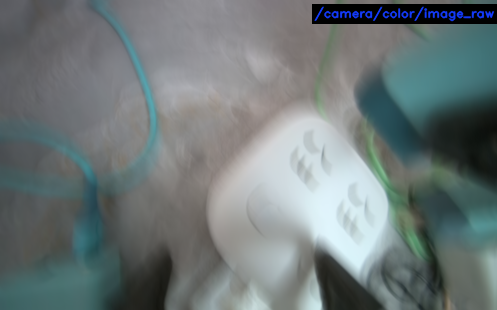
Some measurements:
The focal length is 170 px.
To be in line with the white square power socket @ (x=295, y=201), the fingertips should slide 1.2 inches right.
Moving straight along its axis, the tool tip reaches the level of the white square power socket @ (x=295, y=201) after 0.6 inches.
